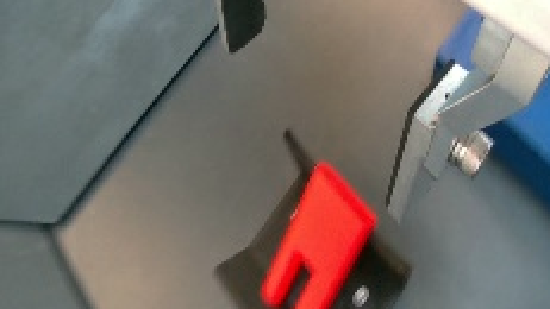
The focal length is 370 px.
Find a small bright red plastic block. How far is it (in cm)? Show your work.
Location: (332, 224)
Edges: (281, 240), (347, 273)
Apparent span = sqrt((347 - 281)**2 + (273 - 240)**2) = 74 px
Actual span ~ 5.7 cm
Distance = focal length * actual span / apparent span = 370 * 5.7 / 74 = 28.5 cm
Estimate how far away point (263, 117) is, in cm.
37.9
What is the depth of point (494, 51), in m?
0.092
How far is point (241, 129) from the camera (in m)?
0.381
